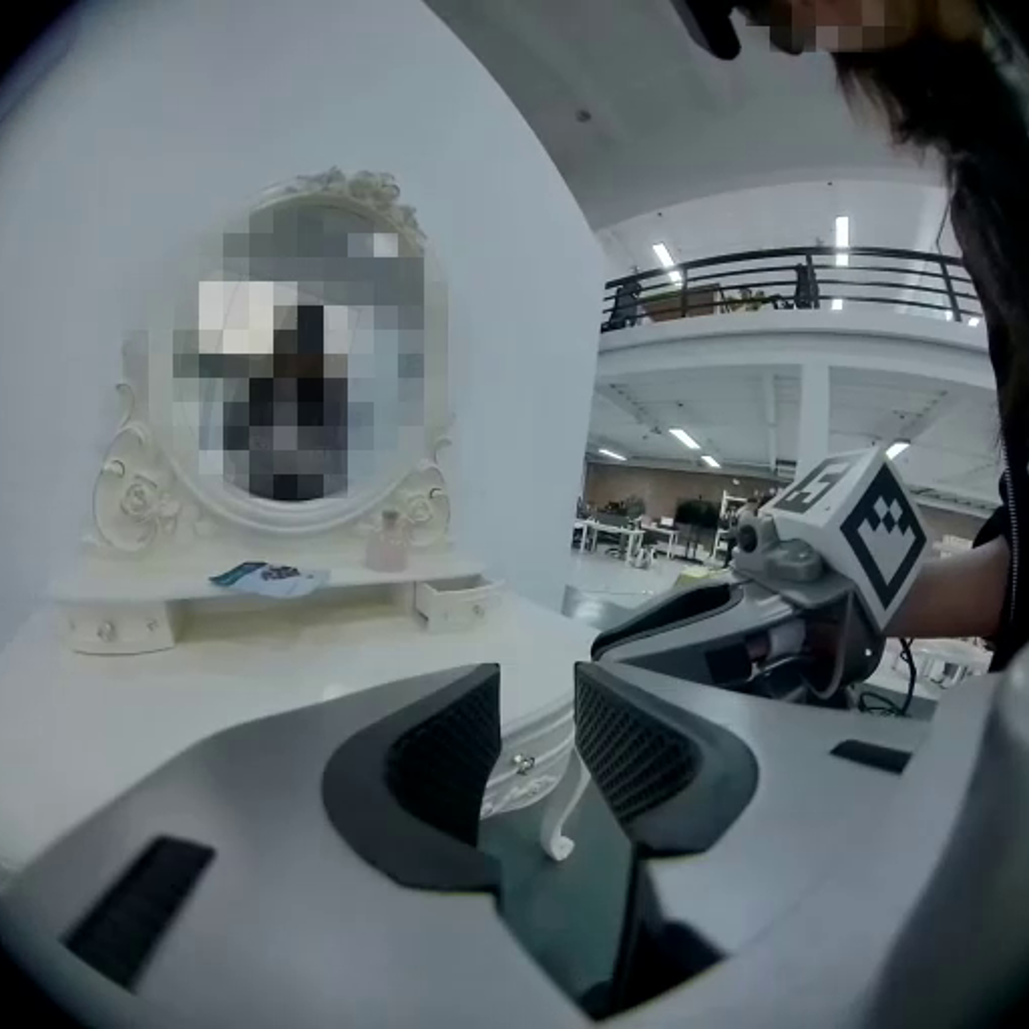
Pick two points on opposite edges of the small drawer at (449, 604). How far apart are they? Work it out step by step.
Real span ≈ 14.9 cm
Edges: (417, 609), (499, 597)
Apparent span = sqrt((499 - 417)^2 + (609 - 597)^2) = 83 px
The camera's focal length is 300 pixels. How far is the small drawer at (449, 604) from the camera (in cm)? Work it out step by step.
Distance from the camera = focal length * real span / apparent span = 300 * 14.9 / 83 = 53.9 cm
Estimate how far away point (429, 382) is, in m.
0.583
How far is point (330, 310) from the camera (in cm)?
43.1
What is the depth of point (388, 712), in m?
0.069
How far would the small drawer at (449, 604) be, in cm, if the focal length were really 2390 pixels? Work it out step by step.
Distance from the camera = focal length * real span / apparent span = 2390 * 14.9 / 83 = 429.0 cm
